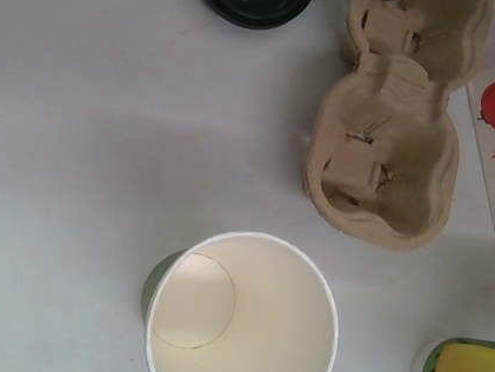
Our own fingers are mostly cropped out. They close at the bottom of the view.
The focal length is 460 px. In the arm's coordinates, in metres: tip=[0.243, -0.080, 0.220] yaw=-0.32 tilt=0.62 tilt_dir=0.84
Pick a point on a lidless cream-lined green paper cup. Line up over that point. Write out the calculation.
Lidless cream-lined green paper cup: at (241, 334)
Spot straight below the gripper: (113, 290)
Error right in the image ≈ 0.076 m
Error up in the image ≈ -0.029 m
Image right, in the arm's axes = (cos(yaw), sin(yaw)) = (cos(-0.32), sin(-0.32)) = (0.949, -0.315)
Image up, in the arm's axes = (-sin(yaw), cos(yaw)) = (0.315, 0.949)
Move = error right × image right + error up × image up = 0.076 × (0.949, -0.315) + (-0.029) × (0.315, 0.949) = (0.063, -0.051) m
New position = tip + move = (0.243, -0.080) + (0.063, -0.051) = (0.306, -0.131) m
Length of the move = √(0.063² + (-0.051)²) = 0.081 m
Already lined up (within 0.02 m)? 0.081 ≥ 0.02, so no
